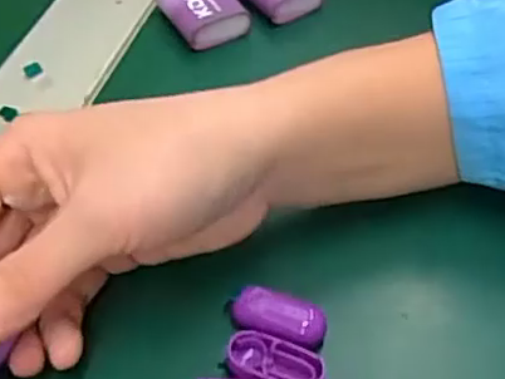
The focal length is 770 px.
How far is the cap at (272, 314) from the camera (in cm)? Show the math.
Opposite edges: (231, 301), (326, 330)
Actual size ≈ 3.4 cm
Size in the image = √((326 - 231)² + (330 - 301)²) = 99 px
Distance from the camera = focal length · actual size / size in the image = 770 · 3.4 / 99 = 26.4 cm
